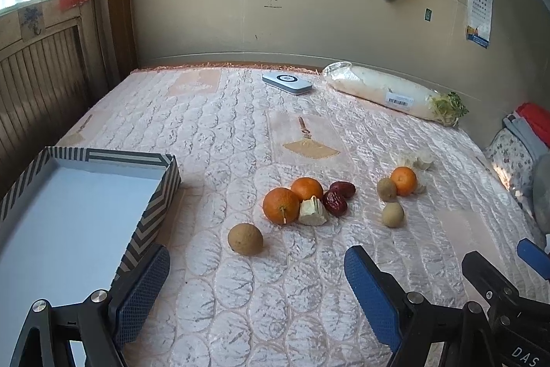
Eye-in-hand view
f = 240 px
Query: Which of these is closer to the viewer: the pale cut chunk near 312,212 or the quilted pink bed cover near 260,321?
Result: The quilted pink bed cover.
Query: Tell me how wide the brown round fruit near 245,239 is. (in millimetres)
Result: About 28 millimeters.
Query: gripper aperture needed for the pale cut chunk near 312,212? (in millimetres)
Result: About 26 millimeters.
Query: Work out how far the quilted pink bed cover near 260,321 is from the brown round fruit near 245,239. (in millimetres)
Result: About 65 millimeters.
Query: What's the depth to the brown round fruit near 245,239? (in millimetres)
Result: About 182 millimeters.
